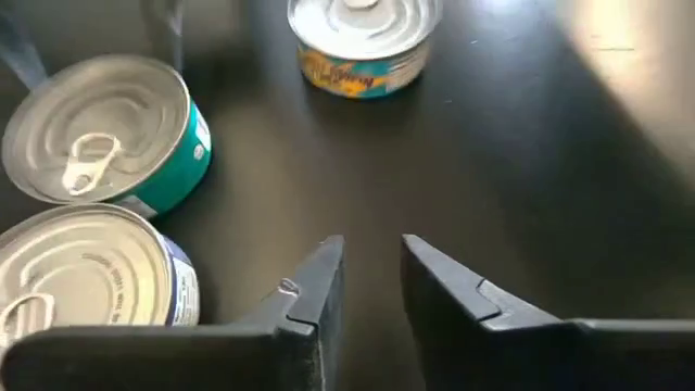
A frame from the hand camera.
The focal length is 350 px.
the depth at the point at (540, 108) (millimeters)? 205 millimeters
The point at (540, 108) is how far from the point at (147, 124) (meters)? 0.21 meters
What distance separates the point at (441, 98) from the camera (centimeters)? 21 centimeters
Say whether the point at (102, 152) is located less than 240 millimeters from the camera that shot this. Yes
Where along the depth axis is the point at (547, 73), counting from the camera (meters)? 0.22 meters
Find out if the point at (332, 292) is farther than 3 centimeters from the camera Yes
